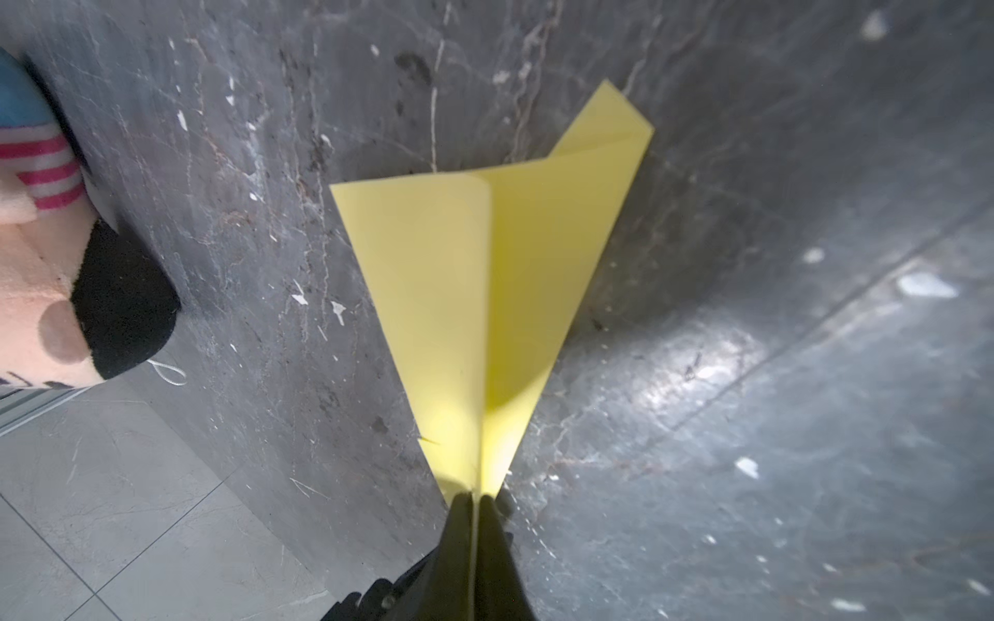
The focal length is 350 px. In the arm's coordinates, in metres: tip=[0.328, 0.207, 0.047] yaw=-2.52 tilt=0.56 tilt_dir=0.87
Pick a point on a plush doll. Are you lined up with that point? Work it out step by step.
Plush doll: pixel (88, 300)
Where the gripper would land: (524, 418)
Gap right in the image ≈ -0.229 m
Gap up in the image ≈ -0.005 m, after correcting for the viewing angle (in raw pixels, the point is above the landing spot)
Image right, in the arm's axes = (cos(yaw), sin(yaw)) = (cos(-2.52), sin(-2.52)) = (-0.813, -0.582)
Image up, in the arm's axes = (-sin(yaw), cos(yaw)) = (0.582, -0.813)
Move = gap right · image right + gap up · image up = -0.229 · (-0.813, -0.582) + (-0.005) · (0.582, -0.813) = (0.183, 0.137) m
New position = tip + move = (0.328, 0.207) + (0.183, 0.137) = (0.511, 0.344) m
Length of the move = √(0.183² + 0.137²) = 0.229 m
Lined up (within 0.02 m)? 0.229 ≥ 0.02, so no
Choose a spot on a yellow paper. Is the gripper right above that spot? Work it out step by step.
Yellow paper: pixel (478, 249)
Where the gripper would land: (524, 418)
Gap right in the image ≈ -0.018 m
Gap up in the image ≈ 0.056 m
Image right, in the arm's axes = (cos(yaw), sin(yaw)) = (cos(-2.52), sin(-2.52)) = (-0.813, -0.582)
Image up, in the arm's axes = (-sin(yaw), cos(yaw)) = (0.582, -0.813)
Move = gap right · image right + gap up · image up = -0.018 · (-0.813, -0.582) + 0.056 · (0.582, -0.813) = (0.047, -0.035) m
New position = tip + move = (0.328, 0.207) + (0.047, -0.035) = (0.375, 0.172) m
Length of the move = √(0.047² + (-0.035)²) = 0.059 m
Lined up (within 0.02 m)? 0.059 ≥ 0.02, so no
